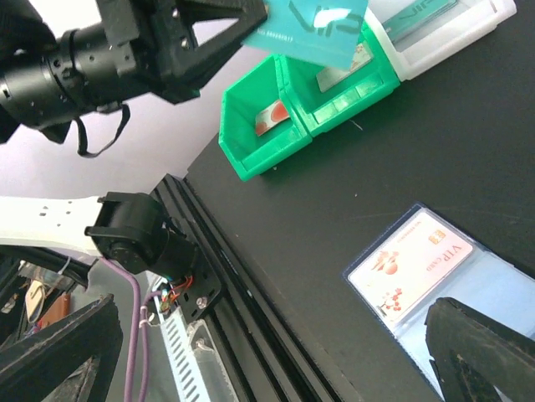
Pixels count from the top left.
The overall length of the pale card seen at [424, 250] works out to 3.6 inches.
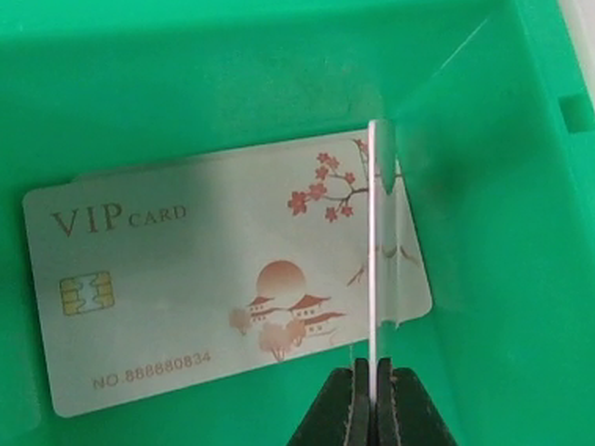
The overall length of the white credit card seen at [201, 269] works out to 3.2 inches.
